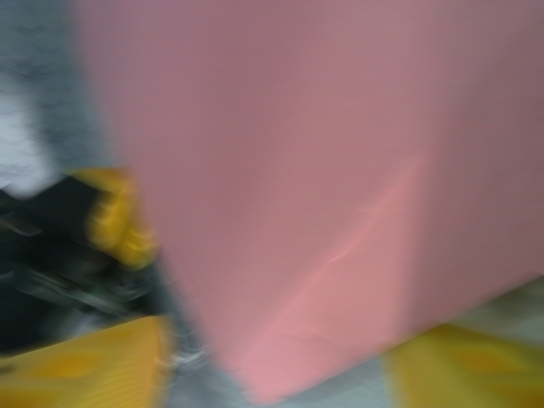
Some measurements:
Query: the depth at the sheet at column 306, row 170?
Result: I'd estimate 10.2 cm.
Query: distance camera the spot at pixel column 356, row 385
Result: Depth: 13.3 cm.
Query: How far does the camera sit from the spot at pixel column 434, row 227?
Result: The depth is 7.7 cm.
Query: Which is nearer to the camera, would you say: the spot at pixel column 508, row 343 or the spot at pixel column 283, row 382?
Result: Pretty sure it's the spot at pixel column 508, row 343.
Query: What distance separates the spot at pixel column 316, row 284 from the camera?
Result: Roughly 11.0 cm from the viewpoint.
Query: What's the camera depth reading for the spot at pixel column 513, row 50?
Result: Close to 5.9 cm.
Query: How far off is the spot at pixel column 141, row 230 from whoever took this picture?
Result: I'd say 26.4 cm.
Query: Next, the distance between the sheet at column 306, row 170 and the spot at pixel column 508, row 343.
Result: It comes to 6.5 cm.
